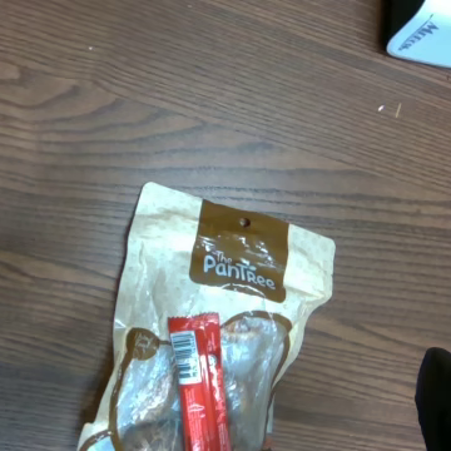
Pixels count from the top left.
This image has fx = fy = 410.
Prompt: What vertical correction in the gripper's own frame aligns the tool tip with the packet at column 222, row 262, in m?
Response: You'd move 0.074m down.

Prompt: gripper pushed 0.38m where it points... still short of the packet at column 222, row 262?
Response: no

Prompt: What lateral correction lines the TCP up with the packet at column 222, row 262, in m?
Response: Estimate: 0.018m to the right.

